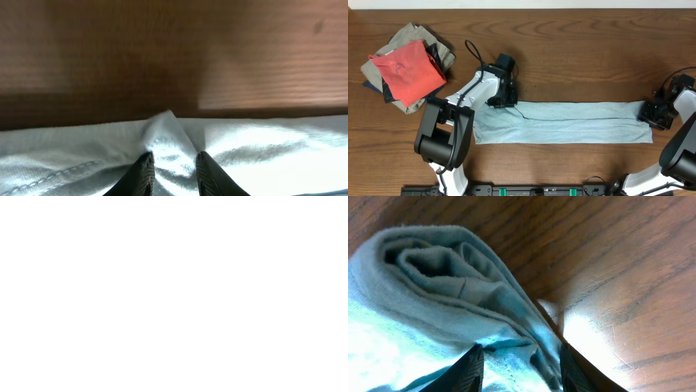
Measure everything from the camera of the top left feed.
(1) Given the gripper's current pointing direction, how far ahead of the fingertips is the blue fabric at (261, 152), in inches?
Solution: 0.4
(2) Looking at the image, how far left or right of the fingertips is the blue fabric at (261, 152), in inches?
Solution: 2.1 to the right
